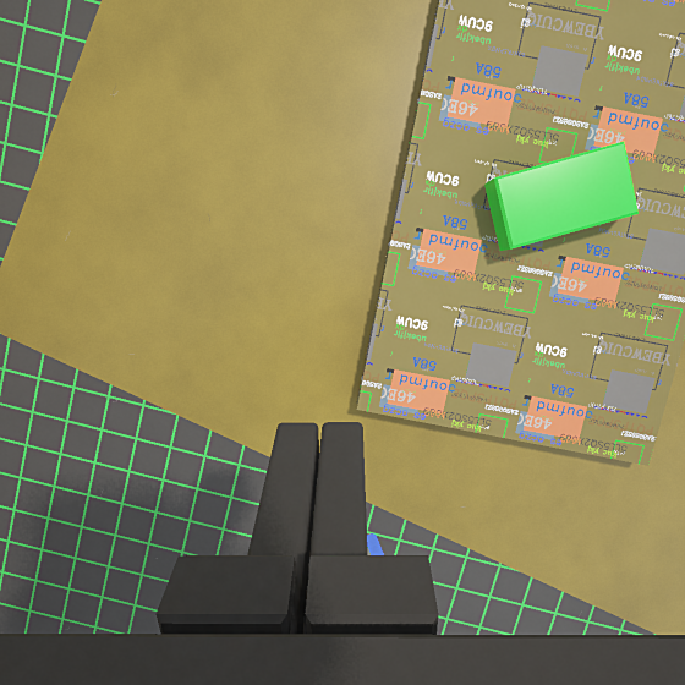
How far away from the viewer does the block at pixel x=562, y=196 sit, in centimetres? 25.1 centimetres
What's the range from the camera to the surface at x=25, y=288, in centimetres? 29.5 centimetres
Estimate the true distance between the block at pixel x=562, y=196 and the book at pixel x=557, y=302. Give it in centimetres. 5.8 centimetres
Find the distance between the book at pixel x=557, y=302 and the camera. Give it in centimetres. 27.8 centimetres
What distance separates the surface at x=269, y=252 from the camera, in centimetres? 29.0 centimetres
Is the surface at x=311, y=153 more than 60 centimetres from where the picture was taken? (yes/no) no
Depth of the surface at x=480, y=366 from the viewer, in centimetres? 28.3 centimetres
